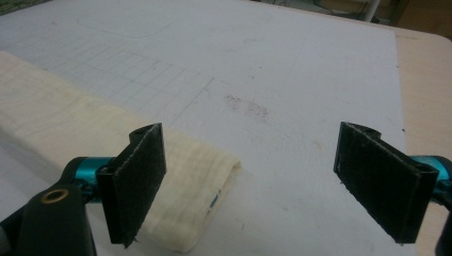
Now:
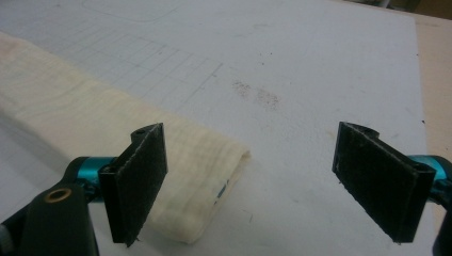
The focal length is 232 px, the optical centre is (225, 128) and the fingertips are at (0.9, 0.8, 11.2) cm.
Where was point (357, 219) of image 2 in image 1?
[343, 225]
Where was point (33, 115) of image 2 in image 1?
[32, 132]
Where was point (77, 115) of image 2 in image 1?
[74, 131]
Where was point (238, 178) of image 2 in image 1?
[229, 188]
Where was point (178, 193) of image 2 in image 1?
[173, 204]
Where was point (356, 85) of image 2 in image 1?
[341, 97]
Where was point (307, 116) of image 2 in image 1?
[295, 127]
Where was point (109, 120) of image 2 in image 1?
[105, 134]
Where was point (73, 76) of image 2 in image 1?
[69, 92]
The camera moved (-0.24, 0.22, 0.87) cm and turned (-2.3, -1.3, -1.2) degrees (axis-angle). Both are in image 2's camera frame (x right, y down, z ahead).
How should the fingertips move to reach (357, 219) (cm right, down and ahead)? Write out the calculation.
In image 1: (343, 225)
Lens distortion: small
Corrected for the turn = (343, 225) rotated by (2.3, 1.3, 1.2) degrees = (346, 218)
Shift in x = 346 - 357 = -11 px
Pixels from centre = 346 - 225 = 121 px
Depth = (focal length × move right - pixels from centre × move ahead) / shift = (232 × (-0.24) - 121 × 0.87) / (-11) = (-55.68 - 105.27) / (-11) = -160.95 / (-11) = 14.6 cm
Right of the camera = (x - centre x) × depth / focal length = (357 - 225) × 14.6 / 232 = 8.3 cm
Down from the camera = (y - centre y) × depth / focal length = (219 - 128) × 14.6 / 232 = 5.7 cm
Offset = (right, down, depth) - fingertips = (8.3, 5.7, 14.6) - (0.9, 0.8, 11.2) = (7.4, 4.9, 3.4) cm
If I closed now, would that point be between the fingertips? no
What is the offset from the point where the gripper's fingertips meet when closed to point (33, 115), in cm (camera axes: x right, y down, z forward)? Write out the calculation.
In image 1: (32, 132)
Lens distortion: small
Corrected for the turn = (32, 132) rotated by (2.3, 1.3, 1.2) degrees = (41, 119)
Shift in x = 41 - 33 = 8 px, too small to triangulate
Depth by eye ≈ 18.4 cm
Right of the camera ≈ -15.4 cm
Down from the camera ≈ -1.0 cm
Offset = (right, down, depth) - fingertips = (-15.4, -1.0, 18.4) - (0.9, 0.8, 11.2) = (-16.3, -1.8, 7.2) cm
If I closed now, would that point be between the fingertips? no
